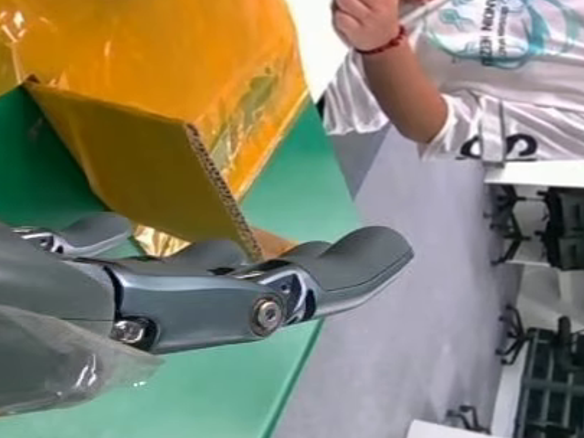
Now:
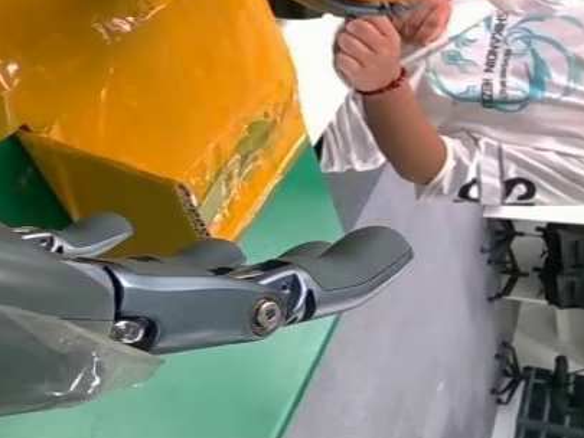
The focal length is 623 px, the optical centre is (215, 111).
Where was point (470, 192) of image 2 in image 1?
[472, 149]
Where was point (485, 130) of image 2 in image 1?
[485, 87]
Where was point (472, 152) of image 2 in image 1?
[473, 109]
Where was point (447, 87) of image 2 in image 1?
[446, 45]
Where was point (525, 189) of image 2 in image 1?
[526, 145]
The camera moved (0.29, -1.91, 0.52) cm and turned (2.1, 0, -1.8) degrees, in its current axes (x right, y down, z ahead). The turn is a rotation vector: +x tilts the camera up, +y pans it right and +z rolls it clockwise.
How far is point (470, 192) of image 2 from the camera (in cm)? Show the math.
Same point in image 1: (472, 149)
Lens distortion: small
Corrected for the turn = (472, 149) rotated by (-2.1, 0, 1.8) degrees = (471, 180)
Disparity in y = 180 − 192 = -12 px
Pixels from centre = 180 − 111 = 69 px
Depth = (focal length × move down − pixels from centre × move ahead) / disparity = (623 × (-1.91) − 69 × 0.52) / (-12) = (-1189.93 − 35.88) / (-12) = -1225.81 / (-12) = 102.2 cm
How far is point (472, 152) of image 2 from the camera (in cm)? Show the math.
Same point in image 1: (473, 109)
Lens distortion: small
Corrected for the turn = (473, 109) rotated by (-2.1, 0, 1.8) degrees = (473, 140)
Disparity in y = 140 − 152 = -12 px
Pixels from centre = 140 − 111 = 29 px
Depth = (focal length × move down − pixels from centre × move ahead) / disparity = (623 × (-1.91) − 29 × 0.52) / (-12) = (-1189.93 − 15.08) / (-12) = -1205.01 / (-12) = 100.4 cm
